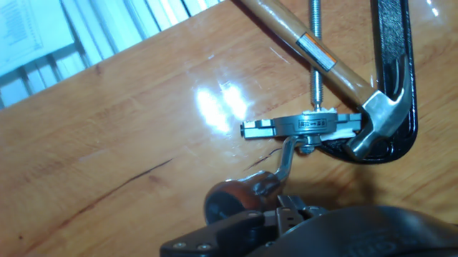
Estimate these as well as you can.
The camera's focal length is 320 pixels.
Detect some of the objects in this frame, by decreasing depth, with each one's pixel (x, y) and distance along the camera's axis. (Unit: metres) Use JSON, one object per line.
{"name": "white paper sheet", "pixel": [30, 30], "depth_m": 0.443}
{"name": "hammer with wooden handle", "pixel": [385, 115], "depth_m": 0.394}

